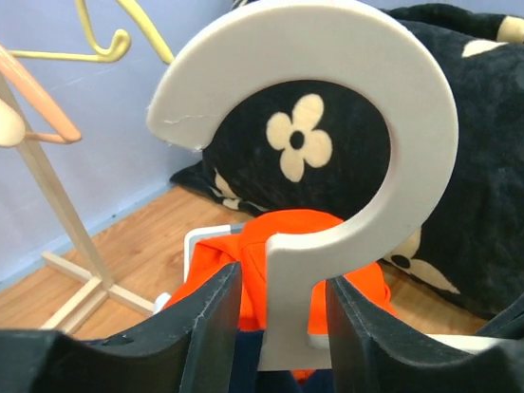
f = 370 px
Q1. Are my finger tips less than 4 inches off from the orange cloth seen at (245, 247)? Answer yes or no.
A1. No

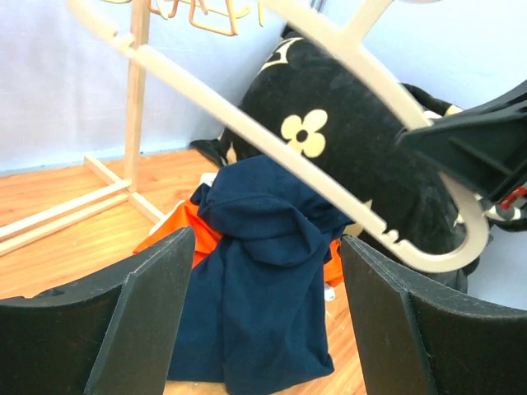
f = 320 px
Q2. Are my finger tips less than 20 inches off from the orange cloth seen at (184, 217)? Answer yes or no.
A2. Yes

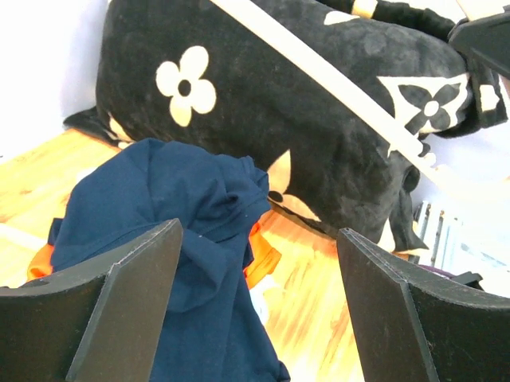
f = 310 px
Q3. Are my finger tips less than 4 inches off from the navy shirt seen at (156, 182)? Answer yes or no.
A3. No

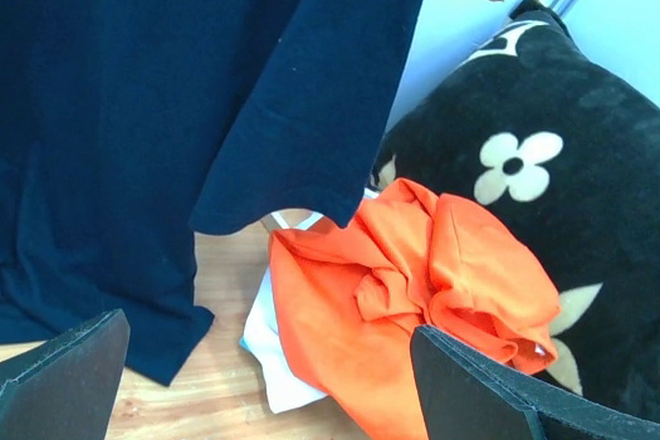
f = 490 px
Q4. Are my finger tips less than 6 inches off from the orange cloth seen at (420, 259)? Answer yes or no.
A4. No

